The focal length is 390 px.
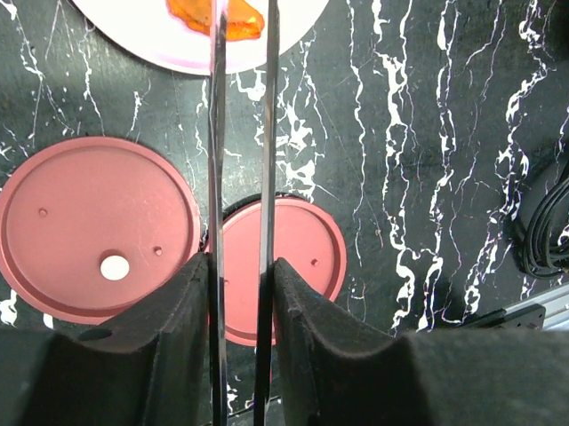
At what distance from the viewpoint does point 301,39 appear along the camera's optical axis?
30.3 centimetres

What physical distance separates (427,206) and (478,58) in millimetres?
149

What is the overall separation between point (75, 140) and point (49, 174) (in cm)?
3.2

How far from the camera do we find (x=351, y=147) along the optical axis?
35.4cm

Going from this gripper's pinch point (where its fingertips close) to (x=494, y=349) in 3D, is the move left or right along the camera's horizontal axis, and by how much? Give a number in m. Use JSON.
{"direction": "right", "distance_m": 0.036}

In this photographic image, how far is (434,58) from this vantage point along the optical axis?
14.26 inches

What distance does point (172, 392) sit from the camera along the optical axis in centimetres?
7.4

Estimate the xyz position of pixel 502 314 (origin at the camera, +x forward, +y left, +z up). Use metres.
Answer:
(0.539, -0.289, -0.136)

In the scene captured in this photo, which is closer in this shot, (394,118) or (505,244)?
(394,118)

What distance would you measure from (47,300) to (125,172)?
0.11 metres

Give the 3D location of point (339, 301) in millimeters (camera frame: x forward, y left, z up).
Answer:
(407, -56, -92)

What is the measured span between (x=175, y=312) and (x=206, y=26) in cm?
22.6

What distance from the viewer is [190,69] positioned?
0.25 meters

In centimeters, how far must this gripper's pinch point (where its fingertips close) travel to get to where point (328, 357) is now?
9.8

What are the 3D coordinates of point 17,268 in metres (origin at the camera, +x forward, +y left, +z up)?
(0.258, 0.193, -0.040)

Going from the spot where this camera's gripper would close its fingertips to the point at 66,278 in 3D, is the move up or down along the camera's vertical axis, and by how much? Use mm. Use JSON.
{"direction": "down", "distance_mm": 31}

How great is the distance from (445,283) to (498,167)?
143 millimetres

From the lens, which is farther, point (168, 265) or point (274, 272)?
point (168, 265)

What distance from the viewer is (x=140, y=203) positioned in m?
0.28

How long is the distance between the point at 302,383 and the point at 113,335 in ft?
0.12

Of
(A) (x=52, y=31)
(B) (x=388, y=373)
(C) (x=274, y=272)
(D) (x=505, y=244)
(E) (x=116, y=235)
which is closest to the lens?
(B) (x=388, y=373)

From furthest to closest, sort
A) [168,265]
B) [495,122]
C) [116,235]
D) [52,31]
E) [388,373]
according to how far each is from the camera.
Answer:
[495,122]
[168,265]
[116,235]
[52,31]
[388,373]

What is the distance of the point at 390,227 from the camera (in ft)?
1.33

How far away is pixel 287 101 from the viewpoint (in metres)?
0.31

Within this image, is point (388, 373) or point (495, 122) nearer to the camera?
point (388, 373)

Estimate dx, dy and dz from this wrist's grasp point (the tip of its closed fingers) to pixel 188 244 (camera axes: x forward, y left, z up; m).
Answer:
(0.161, 0.062, -0.007)

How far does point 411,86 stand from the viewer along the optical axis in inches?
14.22
